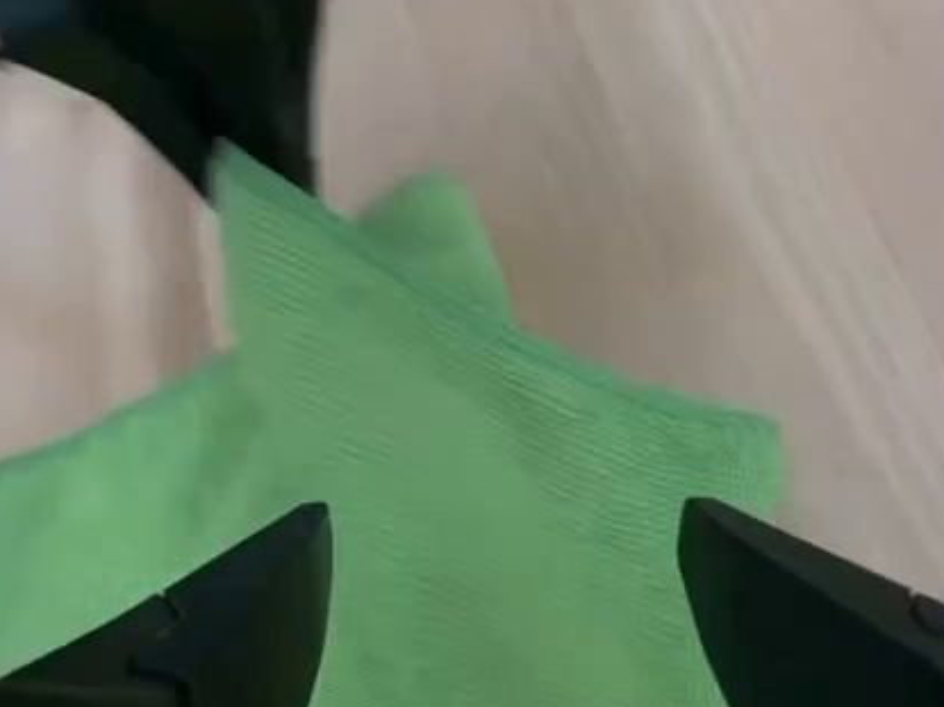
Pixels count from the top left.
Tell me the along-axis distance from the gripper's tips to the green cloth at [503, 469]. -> Approximately 78mm.
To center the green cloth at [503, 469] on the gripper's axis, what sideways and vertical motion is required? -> Right: 8mm and down: 27mm.
